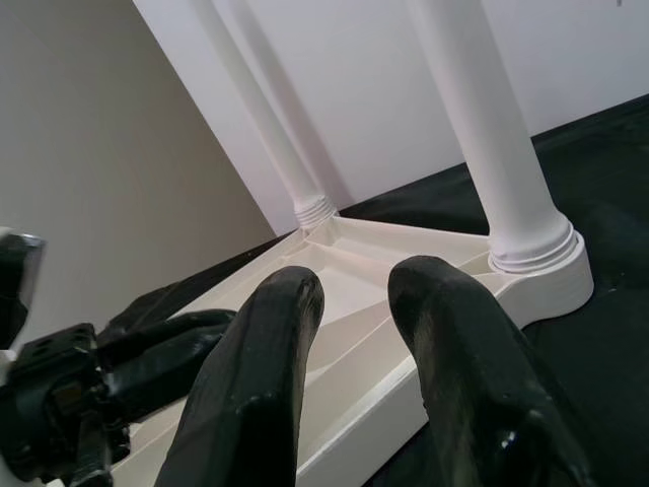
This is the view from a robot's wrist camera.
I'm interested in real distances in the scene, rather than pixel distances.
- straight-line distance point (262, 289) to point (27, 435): 14.9 cm
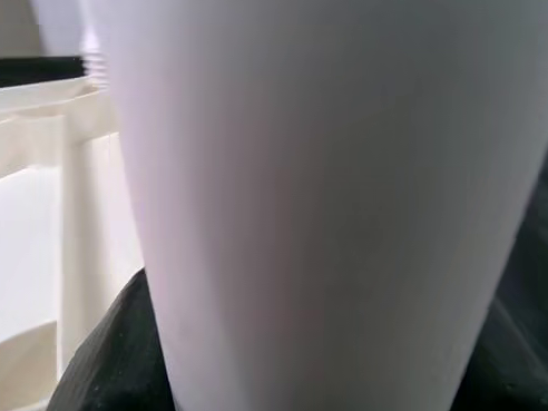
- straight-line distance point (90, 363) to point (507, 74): 5.9 cm
